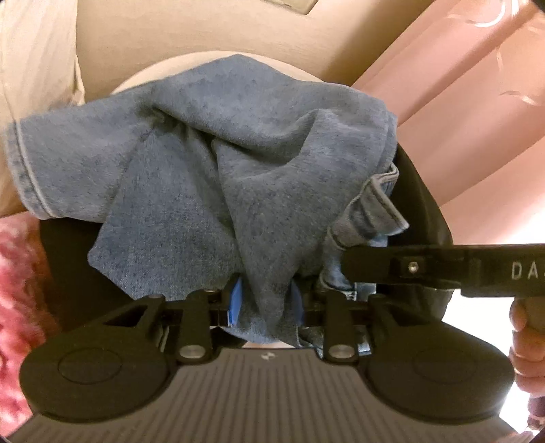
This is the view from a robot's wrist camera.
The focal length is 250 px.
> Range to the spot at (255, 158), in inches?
About 6.6 in.
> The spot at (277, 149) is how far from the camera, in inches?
About 6.5 in.
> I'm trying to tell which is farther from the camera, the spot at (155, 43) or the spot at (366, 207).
The spot at (155, 43).
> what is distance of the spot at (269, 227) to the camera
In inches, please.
About 5.8 in.
